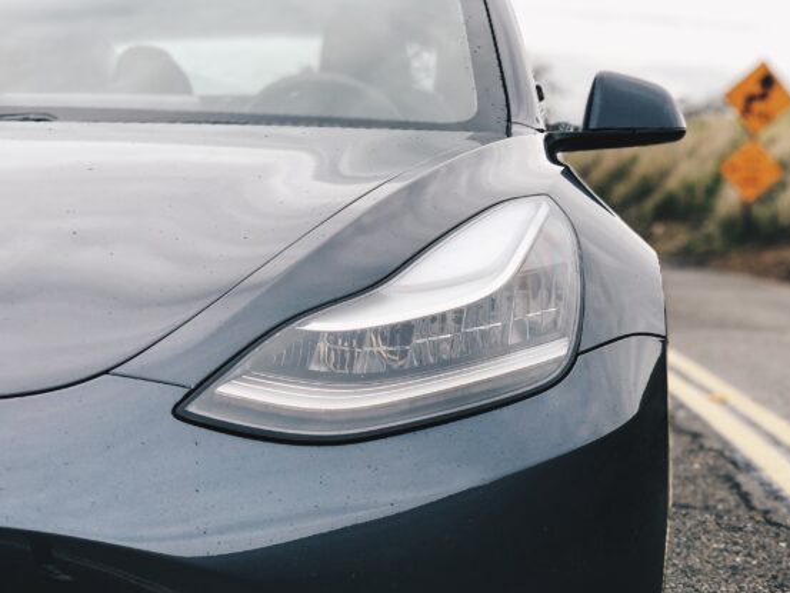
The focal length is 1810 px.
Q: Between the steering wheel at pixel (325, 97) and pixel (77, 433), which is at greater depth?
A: The steering wheel at pixel (325, 97)
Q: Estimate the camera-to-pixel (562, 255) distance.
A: About 3.69 metres
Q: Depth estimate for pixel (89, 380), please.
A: About 3.35 metres
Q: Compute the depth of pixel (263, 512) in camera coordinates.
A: About 3.27 metres
